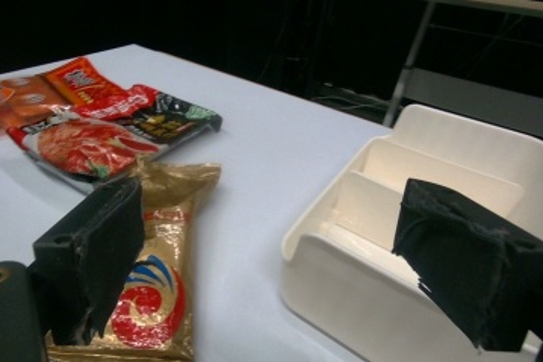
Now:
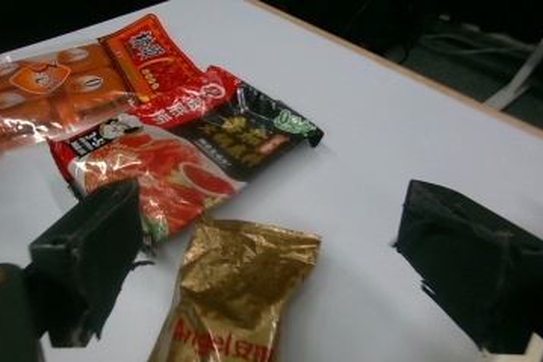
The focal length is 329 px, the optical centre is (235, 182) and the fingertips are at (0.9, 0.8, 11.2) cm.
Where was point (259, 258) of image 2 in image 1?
[178, 183]
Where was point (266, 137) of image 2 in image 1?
[181, 124]
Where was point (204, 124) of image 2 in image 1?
[133, 119]
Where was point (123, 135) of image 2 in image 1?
[67, 121]
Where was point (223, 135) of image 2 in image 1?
[147, 125]
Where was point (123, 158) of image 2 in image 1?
[69, 132]
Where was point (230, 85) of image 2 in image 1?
[151, 95]
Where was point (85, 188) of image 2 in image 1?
[39, 152]
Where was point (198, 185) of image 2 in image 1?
[130, 147]
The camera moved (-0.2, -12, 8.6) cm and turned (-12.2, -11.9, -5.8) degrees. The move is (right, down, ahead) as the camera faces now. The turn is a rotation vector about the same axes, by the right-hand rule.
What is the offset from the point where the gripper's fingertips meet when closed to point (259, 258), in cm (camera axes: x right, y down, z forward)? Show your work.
In image 1: (178, 183)
Lens distortion: small
With the camera's turn undone = (178, 183) rotated by (12.2, 11.9, 5.8) degrees = (250, 110)
Disparity in y = 110 − 258 = -148 px
Pixels from centre = 110 − 182 = -72 px
Depth = (focal length × move down − pixels from centre × move ahead) ÷ disparity = (329 × (-12) − (-72) × 8.6) ÷ (-148) = (-3948 − (-619.2)) ÷ (-148) = -3328.8 ÷ (-148) = 22.5 cm
Right of the camera = (x − centre x) × depth ÷ focal length = (259 − 235) × 22.5 ÷ 329 = 1.6 cm
Down from the camera = (y − centre y) × depth ÷ focal length = (258 − 182) × 22.5 ÷ 329 = 5.2 cm
Offset = (right, down, depth) − fingertips = (1.6, 5.2, 22.5) − (0.9, 0.8, 11.2) = (0.7, 4.4, 11.3) cm
If I closed now, would that point be between the fingertips? no
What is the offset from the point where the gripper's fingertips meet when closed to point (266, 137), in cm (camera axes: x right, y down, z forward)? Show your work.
In image 1: (181, 124)
Lens distortion: small
With the camera's turn undone = (181, 124) rotated by (12.2, 11.9, 5.8) degrees = (259, 47)
Disparity in y = 47 − 137 = -90 px
Pixels from centre = 47 − 182 = -135 px
Depth = (focal length × move down − pixels from centre × move ahead) ÷ disparity = (329 × (-12) − (-135) × 8.6) ÷ (-90) = (-3948 − (-1161)) ÷ (-90) = -2787 ÷ (-90) = 31.0 cm
Right of the camera = (x − centre x) × depth ÷ focal length = (266 − 235) × 31.0 ÷ 329 = 2.9 cm
Down from the camera = (y − centre y) × depth ÷ focal length = (137 − 182) × 31.0 ÷ 329 = -4.2 cm
Offset = (right, down, depth) − fingertips = (2.9, -4.2, 31.0) − (0.9, 0.8, 11.2) = (2.0, -5.0, 19.8) cm
If I closed now, would that point be between the fingertips? no
